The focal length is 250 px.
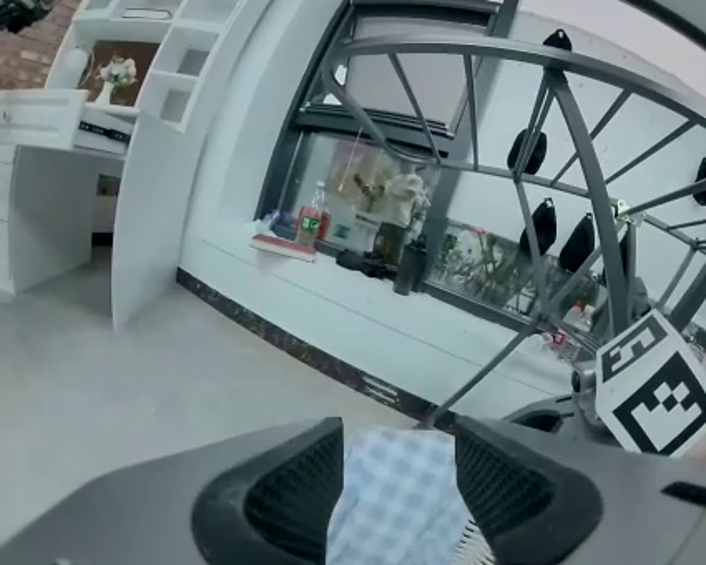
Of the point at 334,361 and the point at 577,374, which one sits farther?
the point at 334,361

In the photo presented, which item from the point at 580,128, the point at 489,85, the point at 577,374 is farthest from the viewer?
the point at 489,85

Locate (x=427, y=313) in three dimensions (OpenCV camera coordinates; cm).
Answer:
(24.1, 10.0, 78.5)

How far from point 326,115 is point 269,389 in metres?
1.239

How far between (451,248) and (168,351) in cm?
116.1

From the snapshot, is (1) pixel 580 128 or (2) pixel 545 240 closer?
(1) pixel 580 128

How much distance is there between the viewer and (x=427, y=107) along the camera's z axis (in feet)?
3.383

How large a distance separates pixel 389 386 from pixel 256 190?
1145mm

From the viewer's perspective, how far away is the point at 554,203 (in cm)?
83.1

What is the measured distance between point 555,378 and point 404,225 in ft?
2.977

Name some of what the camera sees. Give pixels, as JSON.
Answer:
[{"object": "cloth", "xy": [387, 515]}]

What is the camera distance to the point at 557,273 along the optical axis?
33.68 inches

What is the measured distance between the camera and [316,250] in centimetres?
124.3

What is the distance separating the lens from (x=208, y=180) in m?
1.130

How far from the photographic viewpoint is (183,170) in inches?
40.82

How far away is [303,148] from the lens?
135.3 cm

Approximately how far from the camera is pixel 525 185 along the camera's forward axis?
34.46 inches

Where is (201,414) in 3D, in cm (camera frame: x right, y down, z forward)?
(-41.7, 34.6, 59.7)
